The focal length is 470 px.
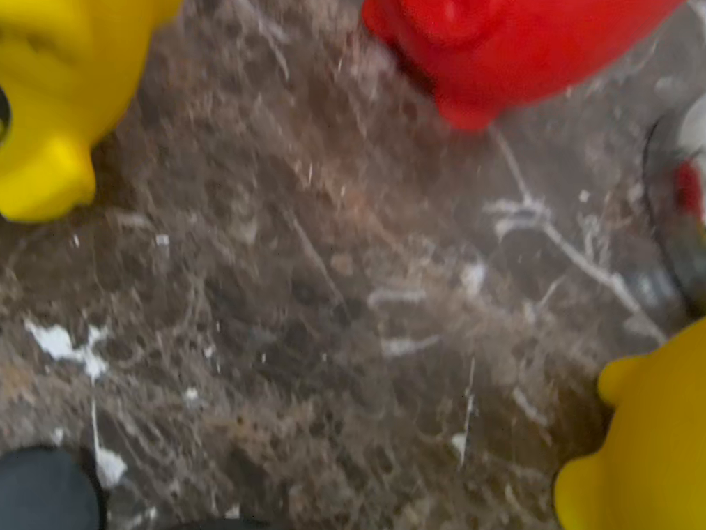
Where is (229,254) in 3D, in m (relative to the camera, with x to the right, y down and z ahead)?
(-0.040, -0.003, 0.149)

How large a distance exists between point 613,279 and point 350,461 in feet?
0.470

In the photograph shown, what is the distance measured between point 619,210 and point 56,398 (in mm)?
243

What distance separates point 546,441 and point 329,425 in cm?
8.1

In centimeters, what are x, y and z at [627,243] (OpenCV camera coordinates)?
(11.2, -0.6, 24.3)

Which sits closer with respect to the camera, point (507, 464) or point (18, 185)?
point (18, 185)

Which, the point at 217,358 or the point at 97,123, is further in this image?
the point at 217,358

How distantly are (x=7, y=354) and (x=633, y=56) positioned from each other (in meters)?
0.328

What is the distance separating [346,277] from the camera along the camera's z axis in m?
0.168

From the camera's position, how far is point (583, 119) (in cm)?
26.5

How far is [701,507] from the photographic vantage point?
12.9 centimetres

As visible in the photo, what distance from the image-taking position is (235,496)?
0.121m

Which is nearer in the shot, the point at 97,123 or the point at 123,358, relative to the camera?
the point at 97,123

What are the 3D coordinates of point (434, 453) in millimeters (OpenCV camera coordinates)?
(24, 57, 157)

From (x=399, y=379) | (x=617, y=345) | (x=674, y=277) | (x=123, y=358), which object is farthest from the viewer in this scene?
(x=674, y=277)

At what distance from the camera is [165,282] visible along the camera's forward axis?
135 mm

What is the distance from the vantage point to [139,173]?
0.145 metres

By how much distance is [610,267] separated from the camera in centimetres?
23.2

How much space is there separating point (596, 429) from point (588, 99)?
0.153m

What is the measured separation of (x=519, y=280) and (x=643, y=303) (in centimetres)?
6.1

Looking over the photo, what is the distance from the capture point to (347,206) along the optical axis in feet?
0.589

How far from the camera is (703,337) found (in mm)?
167

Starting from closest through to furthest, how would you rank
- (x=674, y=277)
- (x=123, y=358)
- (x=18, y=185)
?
1. (x=18, y=185)
2. (x=123, y=358)
3. (x=674, y=277)
